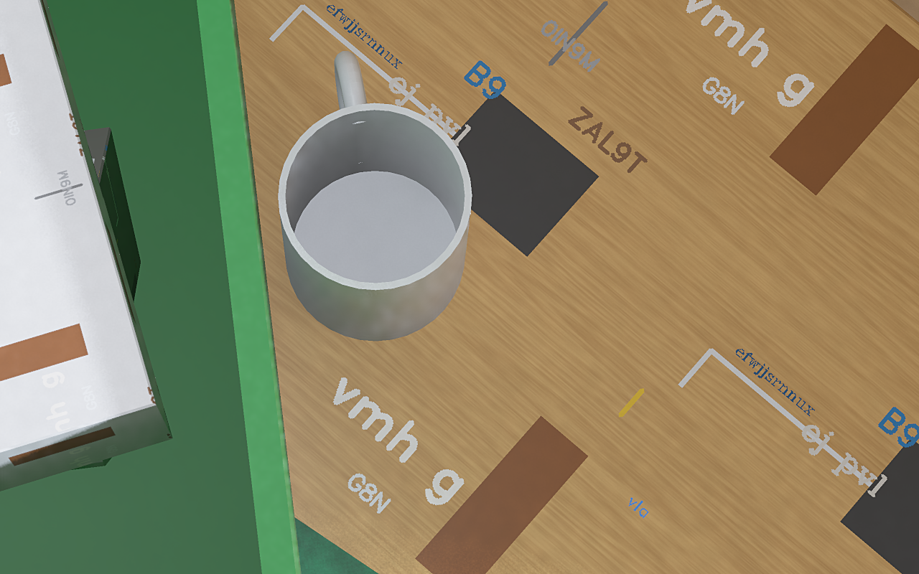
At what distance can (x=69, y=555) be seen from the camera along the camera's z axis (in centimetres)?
128.1

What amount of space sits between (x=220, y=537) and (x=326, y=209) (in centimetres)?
15.6

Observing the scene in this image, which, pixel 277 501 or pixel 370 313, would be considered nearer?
pixel 277 501

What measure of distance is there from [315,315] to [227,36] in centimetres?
22.4

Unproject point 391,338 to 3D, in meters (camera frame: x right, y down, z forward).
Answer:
(-0.030, 0.023, 1.309)

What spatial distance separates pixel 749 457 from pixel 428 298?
0.541ft

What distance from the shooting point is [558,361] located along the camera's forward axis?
4.305ft

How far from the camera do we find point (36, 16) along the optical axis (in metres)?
1.147

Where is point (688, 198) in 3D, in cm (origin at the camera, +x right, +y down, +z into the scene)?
(10.4, -4.0, 133.1)

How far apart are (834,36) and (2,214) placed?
42.6cm

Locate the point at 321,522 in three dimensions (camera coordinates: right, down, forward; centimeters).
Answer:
(-6.1, 10.4, 129.2)

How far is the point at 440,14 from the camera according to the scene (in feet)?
4.425

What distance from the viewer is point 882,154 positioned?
1.339 m

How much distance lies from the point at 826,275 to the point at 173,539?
317 millimetres

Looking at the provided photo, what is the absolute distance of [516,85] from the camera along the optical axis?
4.402ft

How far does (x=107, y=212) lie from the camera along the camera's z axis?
117.2 cm

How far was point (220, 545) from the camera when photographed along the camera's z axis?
1.284 meters

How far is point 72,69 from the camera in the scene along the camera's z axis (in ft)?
4.373

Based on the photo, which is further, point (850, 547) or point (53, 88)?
point (850, 547)

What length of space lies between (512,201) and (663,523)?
0.161 metres
